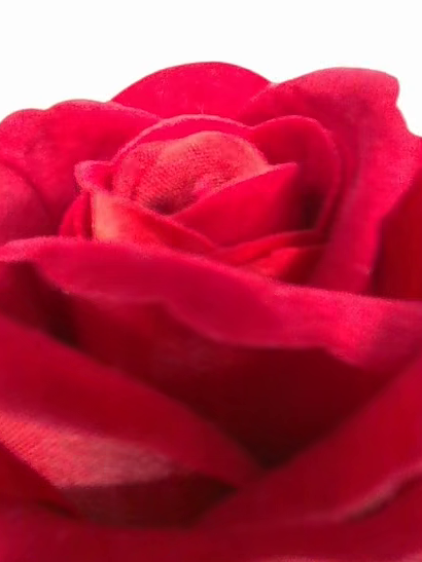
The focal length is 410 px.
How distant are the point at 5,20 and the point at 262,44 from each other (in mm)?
123

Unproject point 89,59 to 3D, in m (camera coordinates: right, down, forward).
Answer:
(-0.059, -0.108, 0.199)

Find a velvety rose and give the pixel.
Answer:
[221, 352]

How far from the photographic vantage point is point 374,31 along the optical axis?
0.210m

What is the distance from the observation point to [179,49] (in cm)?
20.2

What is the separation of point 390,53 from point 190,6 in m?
0.106

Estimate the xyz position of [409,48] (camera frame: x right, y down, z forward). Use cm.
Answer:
(10.5, -12.3, 21.4)

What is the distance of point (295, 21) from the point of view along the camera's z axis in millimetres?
205

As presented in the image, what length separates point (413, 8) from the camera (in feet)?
0.686

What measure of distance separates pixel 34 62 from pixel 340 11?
0.504 feet

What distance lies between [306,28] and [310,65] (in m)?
0.017

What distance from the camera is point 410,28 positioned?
211mm

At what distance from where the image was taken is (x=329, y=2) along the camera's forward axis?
0.669 feet

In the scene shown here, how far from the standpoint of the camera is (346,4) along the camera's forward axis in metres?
0.205

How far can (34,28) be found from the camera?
0.193 meters
